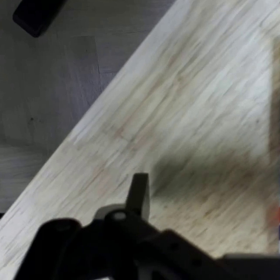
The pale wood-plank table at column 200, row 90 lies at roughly 152 mm from the camera.
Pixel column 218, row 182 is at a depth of 162 mm.
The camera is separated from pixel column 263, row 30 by 143 mm.
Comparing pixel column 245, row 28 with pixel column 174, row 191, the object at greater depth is pixel column 174, row 191.
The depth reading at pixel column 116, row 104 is 158 mm.
